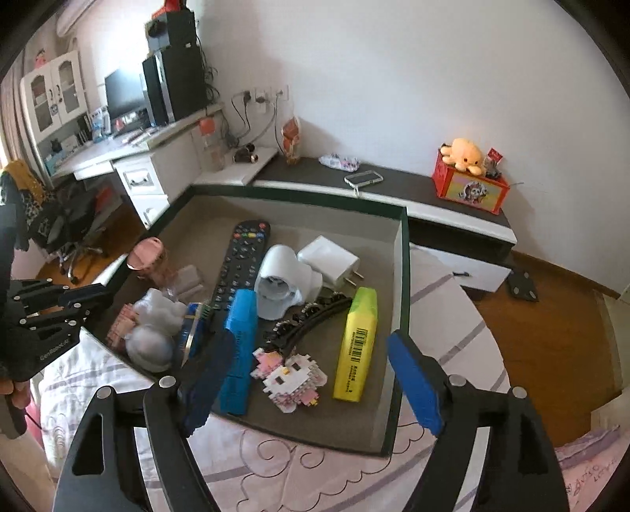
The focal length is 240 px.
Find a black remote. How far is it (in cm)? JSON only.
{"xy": [242, 262], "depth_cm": 24.3}
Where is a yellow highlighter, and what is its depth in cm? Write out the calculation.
Pixel: (356, 339)
Edges: (341, 341), (373, 348)
Span in the image = sqrt((373 - 341)**2 + (348 - 341)**2) = 33 px
True span ~ 2.7 cm
Distance from the camera = focal length * true span / span in the image = 240 * 2.7 / 33 = 19.6 cm
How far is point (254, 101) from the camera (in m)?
0.96
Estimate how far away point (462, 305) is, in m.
0.22
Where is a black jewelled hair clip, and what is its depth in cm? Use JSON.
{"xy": [307, 319], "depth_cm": 19.7}
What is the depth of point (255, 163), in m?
1.03
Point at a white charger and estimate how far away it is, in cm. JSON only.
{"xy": [329, 262], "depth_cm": 23.2}
